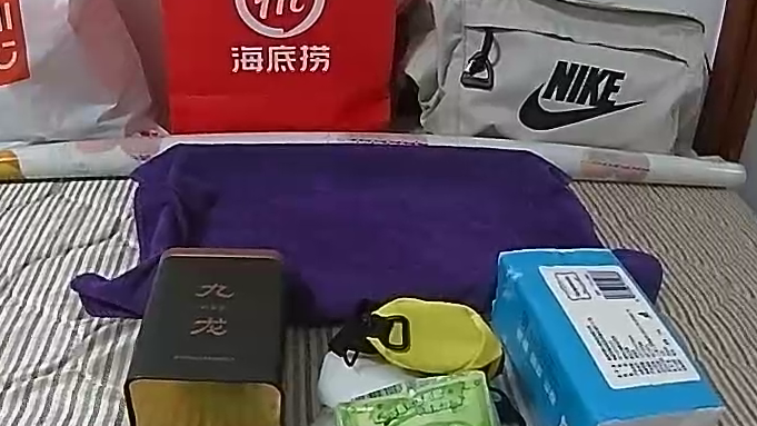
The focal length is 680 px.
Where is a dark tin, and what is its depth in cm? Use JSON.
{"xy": [209, 354], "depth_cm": 33.9}
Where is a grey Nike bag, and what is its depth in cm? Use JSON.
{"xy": [559, 76], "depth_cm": 63.2}
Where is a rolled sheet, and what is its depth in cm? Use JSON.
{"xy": [648, 165], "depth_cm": 64.7}
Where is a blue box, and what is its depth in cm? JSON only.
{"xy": [604, 359], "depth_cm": 34.7}
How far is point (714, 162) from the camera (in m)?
0.66
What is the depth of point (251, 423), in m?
0.34
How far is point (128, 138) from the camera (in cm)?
61.5
